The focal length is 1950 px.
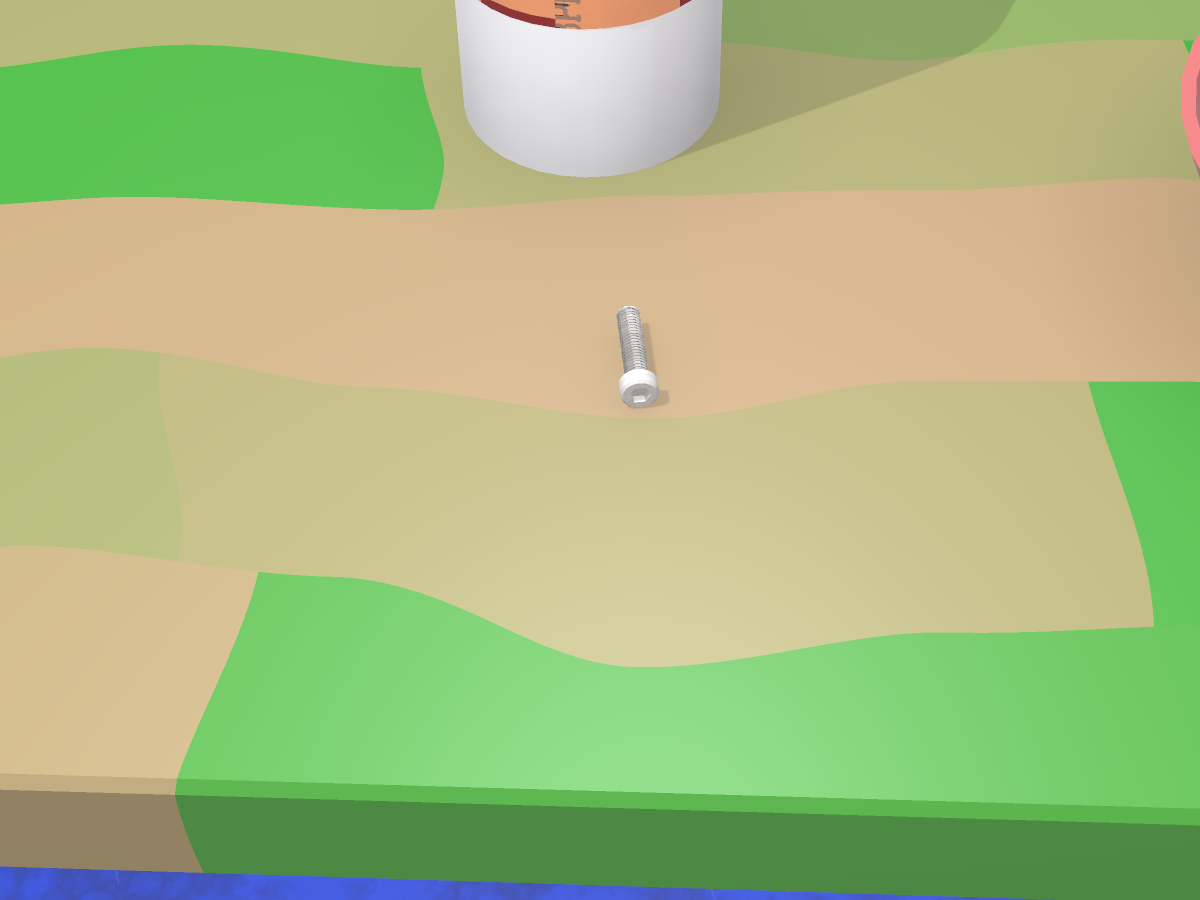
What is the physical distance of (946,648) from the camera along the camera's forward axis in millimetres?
349

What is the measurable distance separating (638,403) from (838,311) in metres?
0.050

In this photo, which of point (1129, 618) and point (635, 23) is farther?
point (635, 23)

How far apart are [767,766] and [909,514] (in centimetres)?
6.3

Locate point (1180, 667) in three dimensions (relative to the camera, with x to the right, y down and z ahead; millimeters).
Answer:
(103, 38, 345)

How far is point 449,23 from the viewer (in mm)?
479

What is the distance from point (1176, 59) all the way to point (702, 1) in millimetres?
123

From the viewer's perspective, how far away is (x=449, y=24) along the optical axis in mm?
478

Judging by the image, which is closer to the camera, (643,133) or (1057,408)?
(1057,408)

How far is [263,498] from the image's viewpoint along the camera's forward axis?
14.80 inches

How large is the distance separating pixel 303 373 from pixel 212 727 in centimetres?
8.7

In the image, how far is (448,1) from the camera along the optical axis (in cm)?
48.5

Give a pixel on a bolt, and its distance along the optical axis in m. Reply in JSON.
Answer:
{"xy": [635, 363], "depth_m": 0.390}

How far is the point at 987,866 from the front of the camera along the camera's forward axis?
33.9 cm

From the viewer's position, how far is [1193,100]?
1.315ft

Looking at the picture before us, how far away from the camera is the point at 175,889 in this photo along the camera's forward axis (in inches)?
48.30

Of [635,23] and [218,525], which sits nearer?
[218,525]

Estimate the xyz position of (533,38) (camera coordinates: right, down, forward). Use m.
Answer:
(-0.014, -0.087, 0.413)
